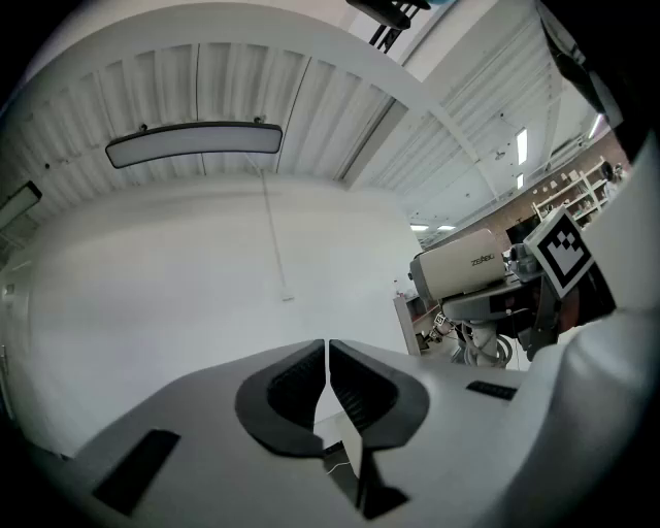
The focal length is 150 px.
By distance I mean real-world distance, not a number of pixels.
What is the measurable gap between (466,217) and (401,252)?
456.0 cm

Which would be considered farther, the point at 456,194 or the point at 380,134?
the point at 456,194

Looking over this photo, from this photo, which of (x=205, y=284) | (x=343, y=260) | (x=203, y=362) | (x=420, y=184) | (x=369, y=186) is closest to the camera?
(x=203, y=362)

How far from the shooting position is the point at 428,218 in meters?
3.55

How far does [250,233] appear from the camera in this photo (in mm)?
1082

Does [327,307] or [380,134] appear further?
[380,134]

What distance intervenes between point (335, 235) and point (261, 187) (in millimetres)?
825

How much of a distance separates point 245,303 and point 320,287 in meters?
0.53

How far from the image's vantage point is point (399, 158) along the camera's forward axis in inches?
65.38

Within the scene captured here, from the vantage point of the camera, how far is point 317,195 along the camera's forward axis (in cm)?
150.4

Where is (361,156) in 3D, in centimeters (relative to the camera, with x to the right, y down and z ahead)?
(34.7, -118.2, 149.2)

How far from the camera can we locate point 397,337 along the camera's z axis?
4.055ft

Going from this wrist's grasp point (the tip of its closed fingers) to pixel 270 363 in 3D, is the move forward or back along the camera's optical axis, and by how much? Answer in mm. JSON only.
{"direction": "back", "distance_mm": 40}

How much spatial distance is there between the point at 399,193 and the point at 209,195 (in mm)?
2607

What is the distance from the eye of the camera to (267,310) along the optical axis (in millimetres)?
938

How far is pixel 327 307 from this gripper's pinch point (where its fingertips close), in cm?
102.9

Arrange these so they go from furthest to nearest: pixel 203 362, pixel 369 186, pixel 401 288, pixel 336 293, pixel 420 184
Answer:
pixel 420 184 > pixel 369 186 > pixel 401 288 > pixel 336 293 > pixel 203 362

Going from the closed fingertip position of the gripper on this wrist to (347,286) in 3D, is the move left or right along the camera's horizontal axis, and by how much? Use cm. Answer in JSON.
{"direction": "right", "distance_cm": 13.0}

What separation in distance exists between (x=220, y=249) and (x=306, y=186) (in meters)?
1.04

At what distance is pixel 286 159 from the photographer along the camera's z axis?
4.379 feet

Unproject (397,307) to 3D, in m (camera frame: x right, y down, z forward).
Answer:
(0.620, 0.404, 1.332)

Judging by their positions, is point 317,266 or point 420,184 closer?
point 317,266

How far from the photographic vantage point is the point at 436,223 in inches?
159.13

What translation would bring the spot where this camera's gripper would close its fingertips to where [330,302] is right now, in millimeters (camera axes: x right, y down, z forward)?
(-3, 235, 1020)

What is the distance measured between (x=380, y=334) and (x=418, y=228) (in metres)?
3.51

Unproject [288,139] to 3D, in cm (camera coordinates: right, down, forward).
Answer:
(-37.3, -111.6, 115.6)

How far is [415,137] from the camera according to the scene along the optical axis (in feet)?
4.53
